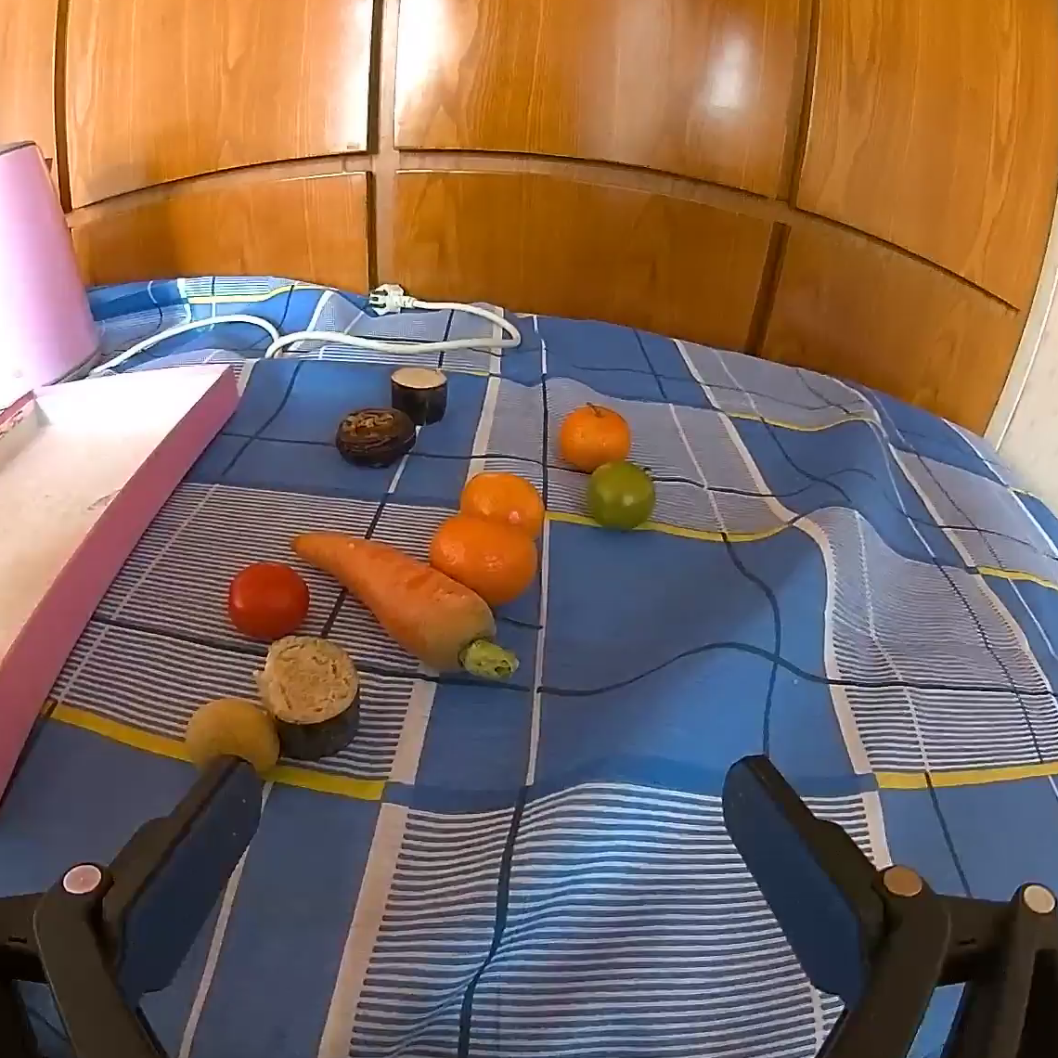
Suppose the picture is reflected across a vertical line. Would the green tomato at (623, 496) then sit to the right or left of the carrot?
left
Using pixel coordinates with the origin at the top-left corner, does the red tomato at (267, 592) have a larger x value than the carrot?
no
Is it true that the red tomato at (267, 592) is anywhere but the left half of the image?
no
